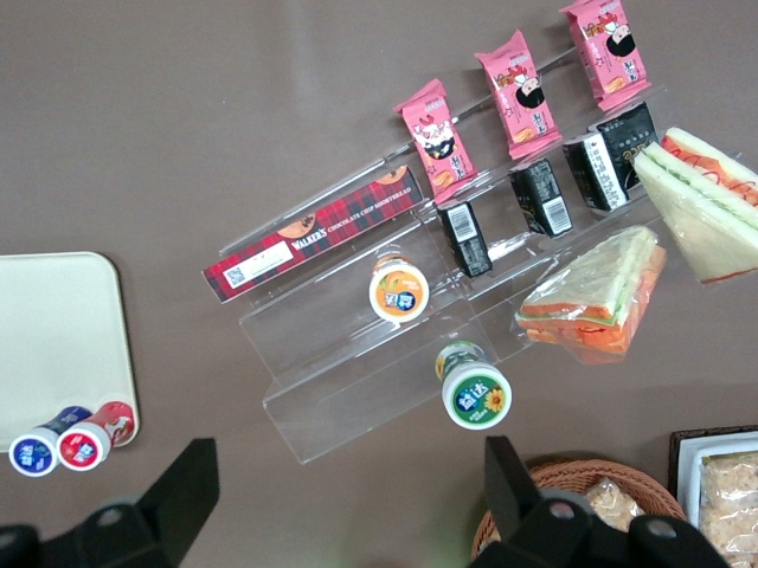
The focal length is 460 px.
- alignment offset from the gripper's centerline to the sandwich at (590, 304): Right 16.3 cm, up 1.4 cm
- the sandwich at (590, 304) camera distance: 34.1 cm
